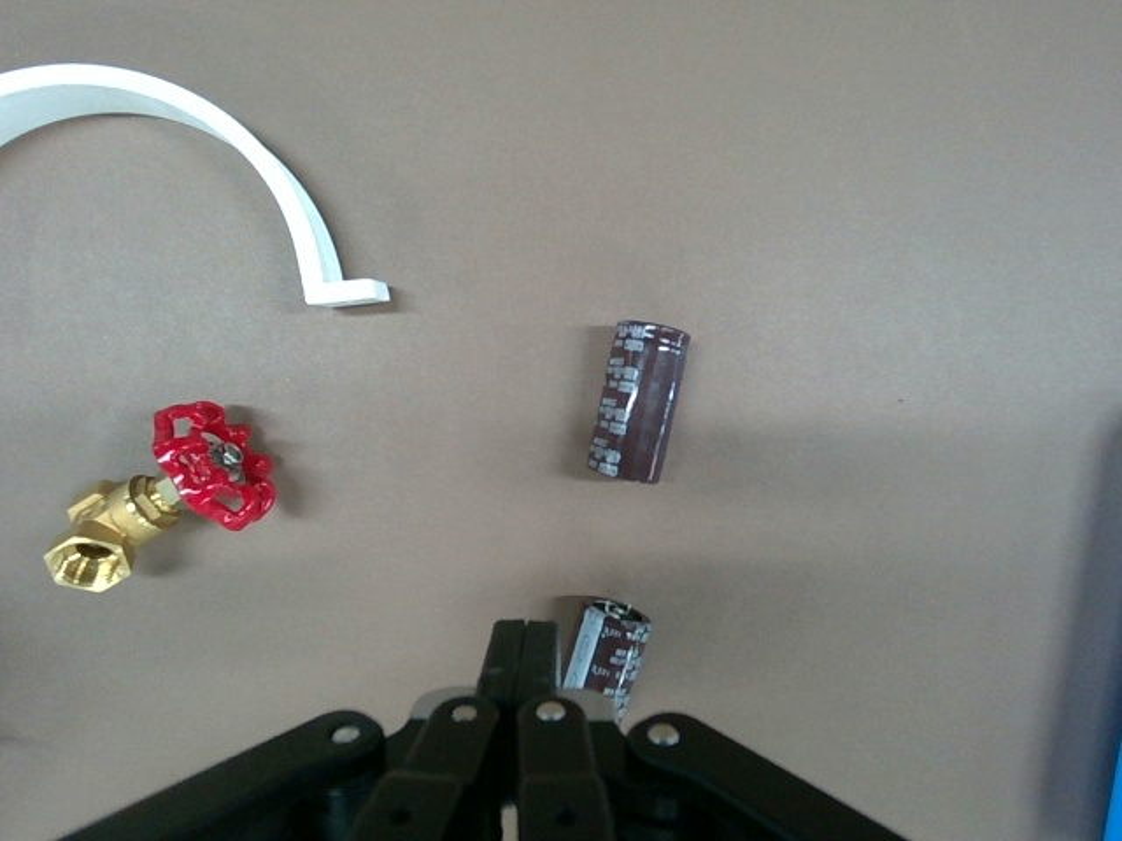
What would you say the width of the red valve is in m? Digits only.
0.049
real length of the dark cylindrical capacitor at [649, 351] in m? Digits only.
0.060
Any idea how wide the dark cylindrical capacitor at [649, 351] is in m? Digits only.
0.029
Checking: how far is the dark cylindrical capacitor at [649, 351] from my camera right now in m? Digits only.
0.261
